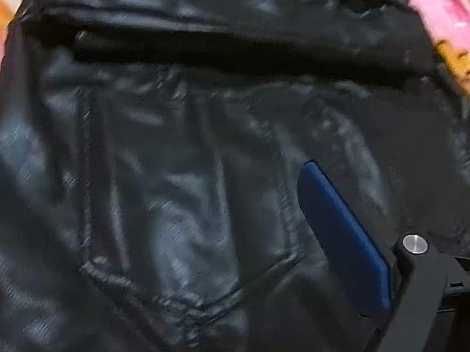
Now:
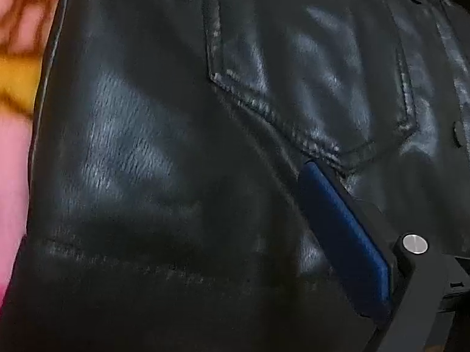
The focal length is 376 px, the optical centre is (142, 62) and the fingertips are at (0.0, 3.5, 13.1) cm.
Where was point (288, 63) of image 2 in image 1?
[153, 236]
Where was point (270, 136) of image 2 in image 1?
[133, 305]
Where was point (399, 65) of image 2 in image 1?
[282, 200]
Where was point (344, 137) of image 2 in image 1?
[207, 292]
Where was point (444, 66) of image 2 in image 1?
[344, 176]
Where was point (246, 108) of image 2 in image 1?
[110, 287]
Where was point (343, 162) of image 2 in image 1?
[204, 313]
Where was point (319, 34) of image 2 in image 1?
[187, 200]
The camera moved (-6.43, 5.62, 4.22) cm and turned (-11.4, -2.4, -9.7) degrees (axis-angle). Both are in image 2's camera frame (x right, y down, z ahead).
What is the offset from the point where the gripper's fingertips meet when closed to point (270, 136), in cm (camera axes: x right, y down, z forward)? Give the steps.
In image 1: (133, 305)
Lens distortion: too large to triangulate
Depth by eye ≈ 13.7 cm
Right of the camera ≈ 4.9 cm
Down from the camera ≈ 2.9 cm
From the fingertips = (right, down, depth) − fingertips = (4.9, 2.9, 13.7) − (0.0, 3.5, 13.1) = (4.9, -0.6, 0.6) cm
Between the fingers? maybe
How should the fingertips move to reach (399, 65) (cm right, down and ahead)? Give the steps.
In image 1: (282, 200)
Lens distortion: too large to triangulate
Depth by eye ≈ 18.1 cm
Right of the camera ≈ 14.9 cm
Down from the camera ≈ 0.2 cm
From the fingertips = (right, down, depth) − fingertips = (14.9, 0.2, 18.1) − (0.0, 3.5, 13.1) = (14.9, -3.3, 5.0) cm
Between the fingers? no
